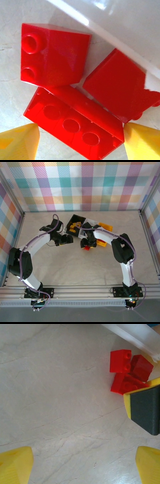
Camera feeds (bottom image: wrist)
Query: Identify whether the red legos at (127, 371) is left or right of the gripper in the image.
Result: Right
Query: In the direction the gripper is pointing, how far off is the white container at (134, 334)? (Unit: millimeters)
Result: 135 millimeters
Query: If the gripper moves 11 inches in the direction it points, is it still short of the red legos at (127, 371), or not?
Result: No
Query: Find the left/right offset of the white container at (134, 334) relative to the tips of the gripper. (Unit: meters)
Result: 0.067 meters right
